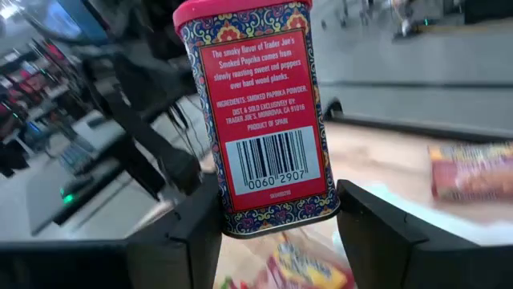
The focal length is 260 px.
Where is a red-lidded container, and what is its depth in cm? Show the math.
Location: (246, 36)
Opposite edges: (205, 120), (319, 104)
Apparent size = sqrt((319 - 205)^2 + (120 - 104)^2) = 115 px
True size: about 3.7 cm
Depth = focal length * true size / apparent size = 260 * 3.7 / 115 = 8.4 cm
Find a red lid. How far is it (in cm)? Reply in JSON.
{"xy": [202, 11], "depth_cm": 8.0}
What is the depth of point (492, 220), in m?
0.401
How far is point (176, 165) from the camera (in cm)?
60.5
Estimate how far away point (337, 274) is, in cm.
36.1
